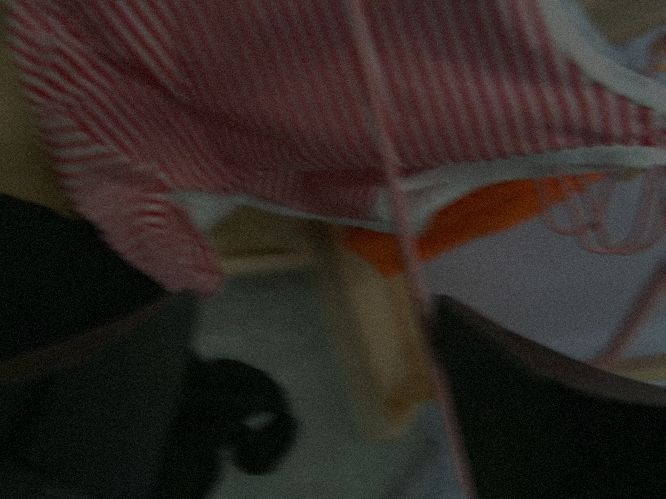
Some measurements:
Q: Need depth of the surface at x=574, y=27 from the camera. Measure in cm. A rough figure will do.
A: 22 centimetres.
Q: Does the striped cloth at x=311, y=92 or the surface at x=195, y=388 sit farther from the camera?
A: The surface at x=195, y=388.
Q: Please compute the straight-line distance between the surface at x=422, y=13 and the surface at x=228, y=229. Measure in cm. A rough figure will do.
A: 33 centimetres.
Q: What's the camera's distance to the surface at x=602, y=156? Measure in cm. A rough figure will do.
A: 24 centimetres.
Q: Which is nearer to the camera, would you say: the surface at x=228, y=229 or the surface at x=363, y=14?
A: The surface at x=363, y=14.
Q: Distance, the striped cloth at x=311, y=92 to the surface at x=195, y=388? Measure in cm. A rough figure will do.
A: 27 centimetres.
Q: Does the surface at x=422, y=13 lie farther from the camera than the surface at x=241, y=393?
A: Nope.
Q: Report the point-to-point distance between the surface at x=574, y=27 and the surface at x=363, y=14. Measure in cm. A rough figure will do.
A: 11 centimetres.
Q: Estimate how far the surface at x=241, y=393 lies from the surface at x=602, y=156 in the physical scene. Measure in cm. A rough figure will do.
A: 35 centimetres.
